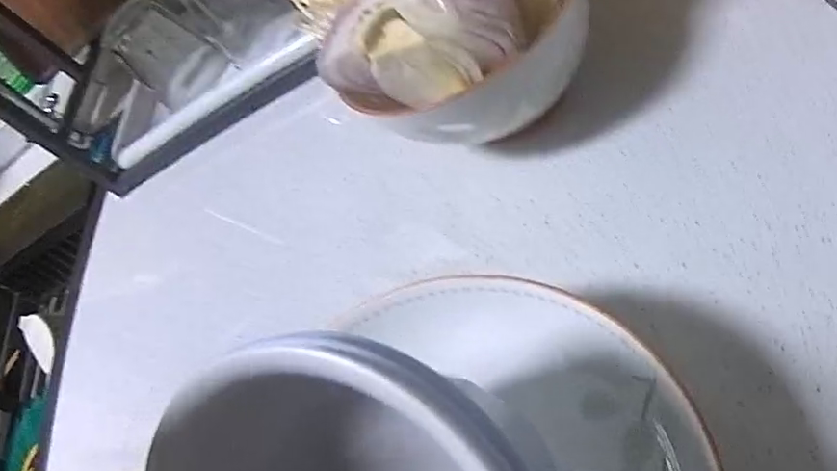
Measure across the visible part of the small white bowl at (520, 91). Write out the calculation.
Actual span ≈ 8.9 cm
Opposite edges: (395, 131), (588, 29)
Apparent span = √((588 − 395)² + (131 − 29)²) = 218 px
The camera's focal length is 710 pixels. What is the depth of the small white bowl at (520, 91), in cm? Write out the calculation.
Depth = focal length × actual span ÷ apparent span = 710 × 8.9 ÷ 218 = 29.0 cm
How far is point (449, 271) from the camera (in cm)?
31.2
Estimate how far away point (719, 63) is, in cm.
29.3
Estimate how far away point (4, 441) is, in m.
0.59
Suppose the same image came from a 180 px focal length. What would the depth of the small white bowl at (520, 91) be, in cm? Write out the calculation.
Depth = focal length × actual span ÷ apparent span = 180 × 8.9 ÷ 218 = 7.3 cm
